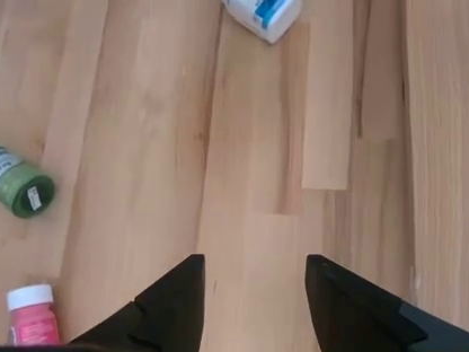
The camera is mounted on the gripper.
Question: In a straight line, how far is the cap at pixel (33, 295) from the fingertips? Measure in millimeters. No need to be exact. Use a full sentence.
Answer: The gap between the jaw tips and the cap at pixel (33, 295) is about 295 millimetres.

